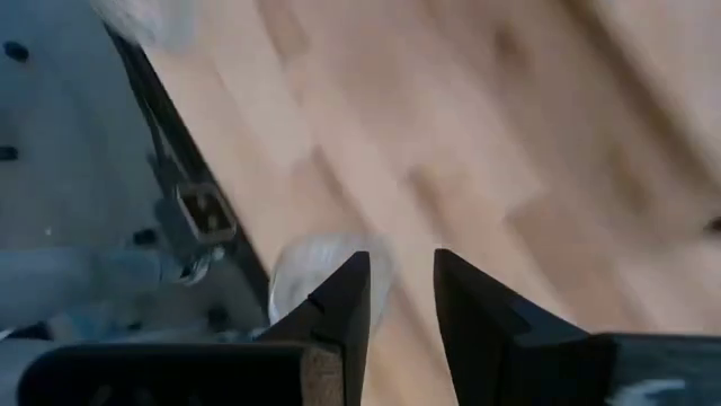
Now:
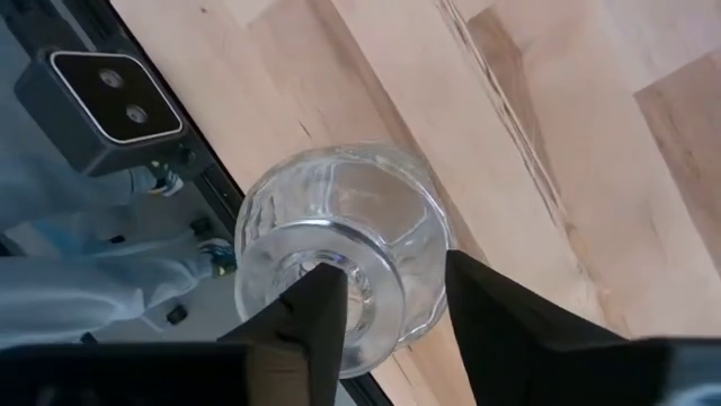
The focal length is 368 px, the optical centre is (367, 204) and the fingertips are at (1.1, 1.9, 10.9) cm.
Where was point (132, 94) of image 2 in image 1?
[211, 210]
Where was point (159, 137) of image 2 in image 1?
[222, 234]
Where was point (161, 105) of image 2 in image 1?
[223, 216]
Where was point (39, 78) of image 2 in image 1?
[169, 204]
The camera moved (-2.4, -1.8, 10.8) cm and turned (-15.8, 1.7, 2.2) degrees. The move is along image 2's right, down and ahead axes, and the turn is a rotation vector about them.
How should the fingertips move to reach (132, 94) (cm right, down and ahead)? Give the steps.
Match in image 1: (211, 210)
Lens distortion: small
Corrected for the turn = (211, 210) rotated by (15.8, -1.7, -2.2) degrees = (191, 112)
Shift in x = 191 − 132 = 59 px
Pixels from centre = 191 − 367 = -176 px
Depth = (focal length × move right − pixels from centre × move ahead) / shift = (368 × (-2.4) − (-176) × 10.8) / 59 = (-883.2 − (-1900.8)) / 59 = 1017.6 / 59 = 17.2 cm
Right of the camera ≈ -11.1 cm
Down from the camera ≈ -5.3 cm
Offset = (right, down, depth) − fingertips = (-11.1, -5.3, 17.2) − (1.1, 1.9, 10.9) = (-12.2, -7.2, 6.3) cm
Between the fingers? no
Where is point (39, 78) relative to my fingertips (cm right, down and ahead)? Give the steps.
Match in image 1: (169, 204)
Lens distortion: small
Corrected for the turn = (169, 204) rotated by (15.8, -1.7, -2.2) degrees = (145, 107)
Shift in x = 145 − 39 = 106 px
Pixels from centre = 145 − 367 = -222 px
Depth = (focal length × move right − pixels from centre × move ahead) / shift = (368 × (-2.4) − (-222) × 10.8) / 106 = (-883.2 − (-2397.6)) / 106 = 1514.4 / 106 = 14.3 cm
Right of the camera ≈ -12.9 cm
Down from the camera ≈ -5.0 cm
Offset = (right, down, depth) − fingertips = (-12.9, -5.0, 14.3) − (1.1, 1.9, 10.9) = (-14.0, -6.9, 3.4) cm
Between the fingers? no
